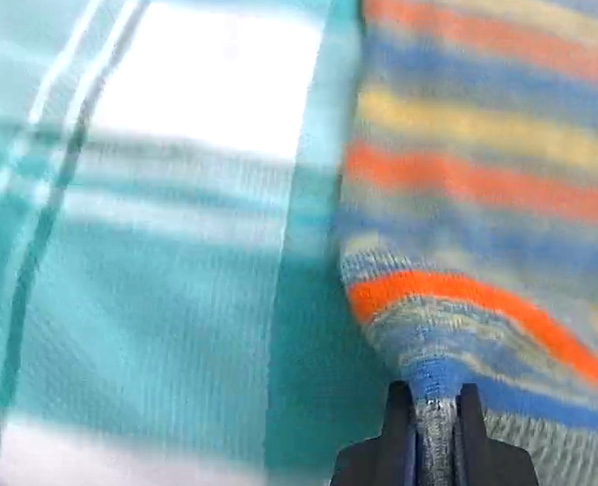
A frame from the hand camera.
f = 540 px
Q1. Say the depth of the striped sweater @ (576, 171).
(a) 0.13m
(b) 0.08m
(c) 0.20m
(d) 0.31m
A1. c

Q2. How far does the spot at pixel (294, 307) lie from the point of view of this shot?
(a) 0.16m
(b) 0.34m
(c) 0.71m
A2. a

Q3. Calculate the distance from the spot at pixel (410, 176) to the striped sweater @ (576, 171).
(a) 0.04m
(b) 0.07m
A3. b

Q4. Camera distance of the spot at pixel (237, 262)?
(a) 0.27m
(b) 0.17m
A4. b

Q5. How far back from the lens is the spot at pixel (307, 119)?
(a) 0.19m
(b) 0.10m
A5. a

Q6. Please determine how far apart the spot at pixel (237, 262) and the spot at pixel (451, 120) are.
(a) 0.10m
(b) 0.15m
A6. a

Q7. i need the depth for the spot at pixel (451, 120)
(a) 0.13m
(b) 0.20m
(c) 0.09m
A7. b

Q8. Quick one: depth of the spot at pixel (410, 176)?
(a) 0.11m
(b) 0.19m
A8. b

